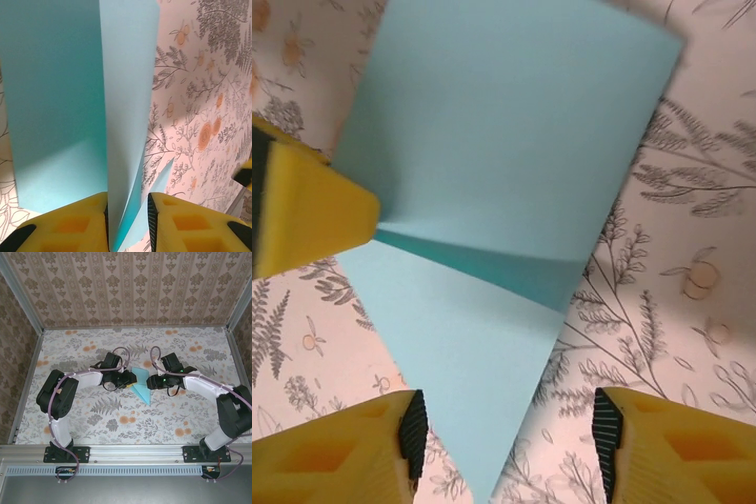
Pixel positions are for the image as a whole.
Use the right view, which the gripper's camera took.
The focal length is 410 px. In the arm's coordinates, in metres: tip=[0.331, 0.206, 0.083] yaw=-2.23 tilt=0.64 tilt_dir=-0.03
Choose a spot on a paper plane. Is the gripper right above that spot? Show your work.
Paper plane: at (513, 126)
Where the gripper would land: (581, 353)
Gap right in the image ≈ -0.022 m
Gap up in the image ≈ 0.088 m
Image right, in the arm's axes = (cos(yaw), sin(yaw)) = (cos(-2.23), sin(-2.23)) = (-0.612, -0.790)
Image up, in the arm's axes = (-sin(yaw), cos(yaw)) = (0.790, -0.612)
Move = gap right × image right + gap up × image up = -0.022 × (-0.612, -0.790) + 0.088 × (0.790, -0.612) = (0.083, -0.036) m
Goal = tip + move = (0.331, 0.206) + (0.083, -0.036) = (0.414, 0.170) m
Distance to move = √(0.083² + (-0.036)²) = 0.090 m
Lined up (within 0.02 m)? 0.090 ≥ 0.02, so no
